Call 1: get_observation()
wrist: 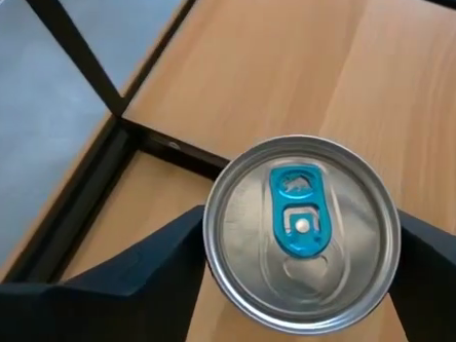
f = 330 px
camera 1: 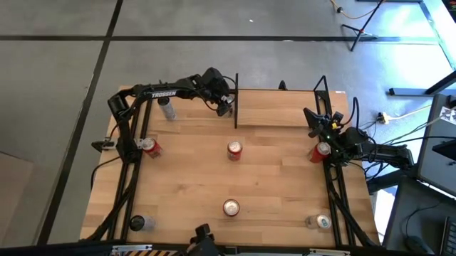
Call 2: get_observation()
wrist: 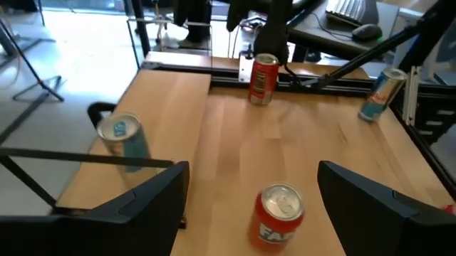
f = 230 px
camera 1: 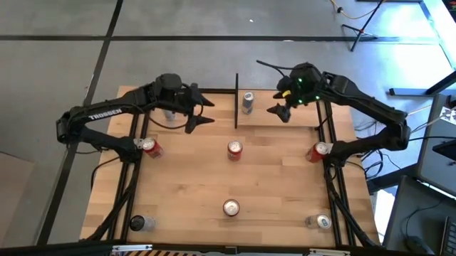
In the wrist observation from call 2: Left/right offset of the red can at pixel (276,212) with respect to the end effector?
4.7 cm right.
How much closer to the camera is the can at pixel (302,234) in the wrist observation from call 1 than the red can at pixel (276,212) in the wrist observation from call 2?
19.7 cm.
